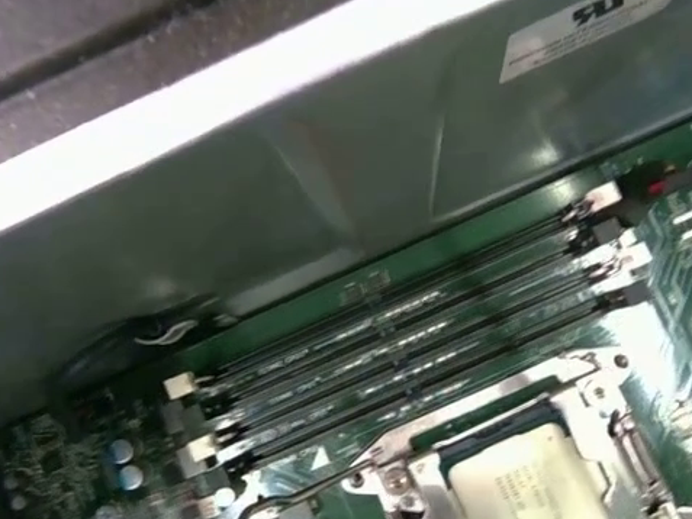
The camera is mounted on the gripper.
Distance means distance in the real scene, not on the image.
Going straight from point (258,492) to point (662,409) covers 5.3 inches.
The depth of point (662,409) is 6.9 inches.
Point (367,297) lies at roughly 7.5 inches from the camera.
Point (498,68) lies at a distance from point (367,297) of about 4.3 inches.
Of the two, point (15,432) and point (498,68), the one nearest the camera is point (498,68).
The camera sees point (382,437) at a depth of 7.2 inches.
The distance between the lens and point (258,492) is 7.3 inches.
